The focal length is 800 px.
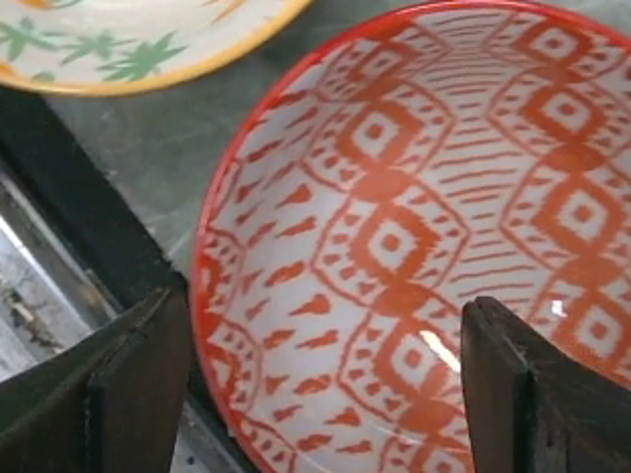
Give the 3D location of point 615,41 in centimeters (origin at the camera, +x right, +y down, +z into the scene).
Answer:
(5.9, -3.8, 15.3)

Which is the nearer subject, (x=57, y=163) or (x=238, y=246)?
(x=238, y=246)

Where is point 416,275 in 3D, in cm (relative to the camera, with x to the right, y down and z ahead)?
(2.7, 1.0, 21.0)

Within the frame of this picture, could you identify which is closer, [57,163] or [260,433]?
[260,433]

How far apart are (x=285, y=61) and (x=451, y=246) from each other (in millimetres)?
66

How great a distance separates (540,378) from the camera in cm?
9.8

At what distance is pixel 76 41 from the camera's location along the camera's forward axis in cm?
17.5

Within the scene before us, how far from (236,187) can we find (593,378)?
0.09 meters

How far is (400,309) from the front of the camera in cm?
21.1

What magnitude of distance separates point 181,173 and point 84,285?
46 millimetres

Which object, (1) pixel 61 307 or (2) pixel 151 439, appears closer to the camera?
(2) pixel 151 439

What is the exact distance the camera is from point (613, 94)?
0.549 feet

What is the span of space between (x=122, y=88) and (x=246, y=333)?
5.9 cm

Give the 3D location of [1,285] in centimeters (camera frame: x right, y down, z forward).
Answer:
(-8.6, 1.3, 22.3)

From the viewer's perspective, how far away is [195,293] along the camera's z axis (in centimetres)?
16.0

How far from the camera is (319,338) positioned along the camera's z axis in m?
0.20

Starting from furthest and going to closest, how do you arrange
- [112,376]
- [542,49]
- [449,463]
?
[449,463] → [542,49] → [112,376]

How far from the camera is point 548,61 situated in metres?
0.17

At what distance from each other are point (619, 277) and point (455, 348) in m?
0.05

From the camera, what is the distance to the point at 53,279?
225 mm

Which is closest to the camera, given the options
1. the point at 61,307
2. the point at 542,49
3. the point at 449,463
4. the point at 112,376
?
the point at 112,376

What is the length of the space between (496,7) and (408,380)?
0.10m

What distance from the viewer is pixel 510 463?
0.10m
